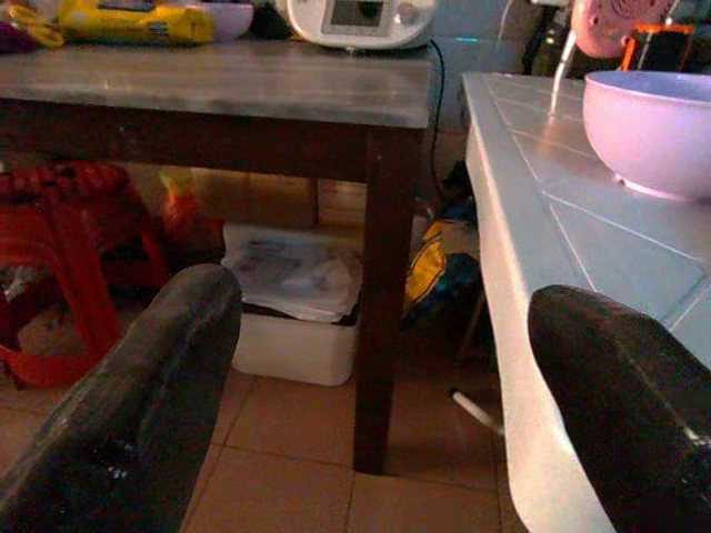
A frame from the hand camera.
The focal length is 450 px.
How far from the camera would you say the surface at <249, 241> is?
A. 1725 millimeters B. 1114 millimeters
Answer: B
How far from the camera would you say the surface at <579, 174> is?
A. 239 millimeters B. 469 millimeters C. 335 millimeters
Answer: C
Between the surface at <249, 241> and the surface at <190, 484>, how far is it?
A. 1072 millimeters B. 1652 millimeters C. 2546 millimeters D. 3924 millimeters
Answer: A
